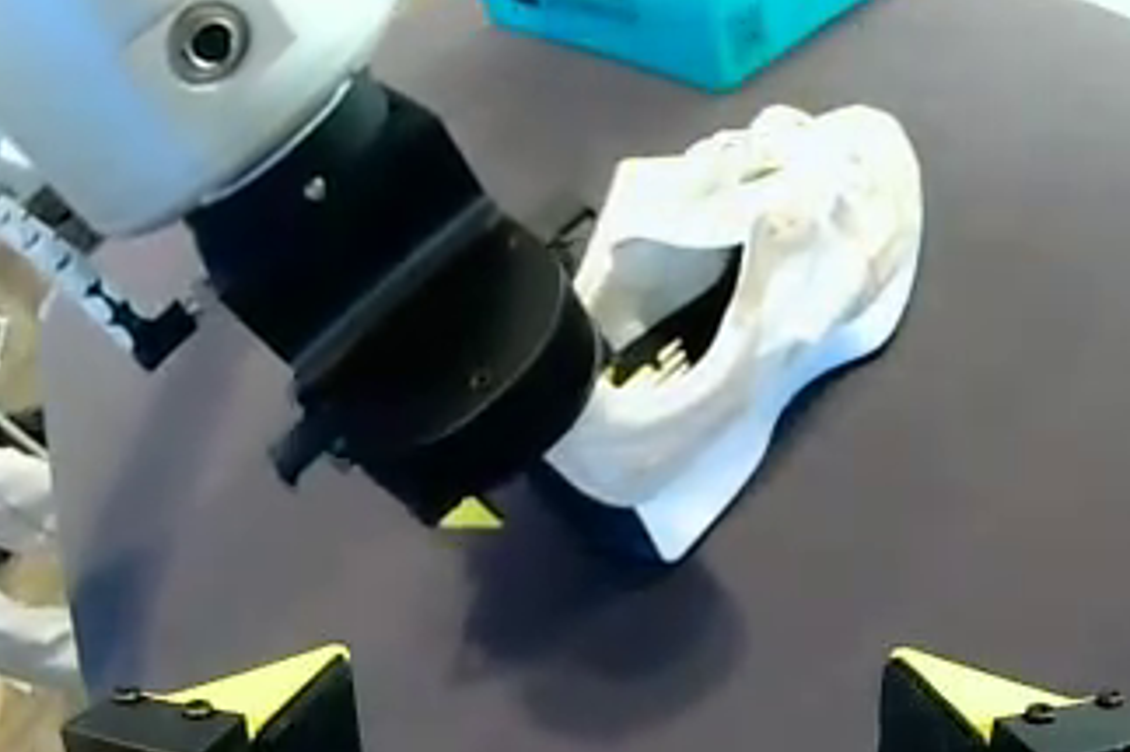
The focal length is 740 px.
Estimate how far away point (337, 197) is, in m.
0.16
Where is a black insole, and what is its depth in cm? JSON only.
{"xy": [694, 323], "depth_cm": 35.7}
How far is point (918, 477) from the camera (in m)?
0.32
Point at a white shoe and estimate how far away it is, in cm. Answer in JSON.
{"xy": [750, 267], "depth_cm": 28.6}
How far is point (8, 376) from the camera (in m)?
2.50
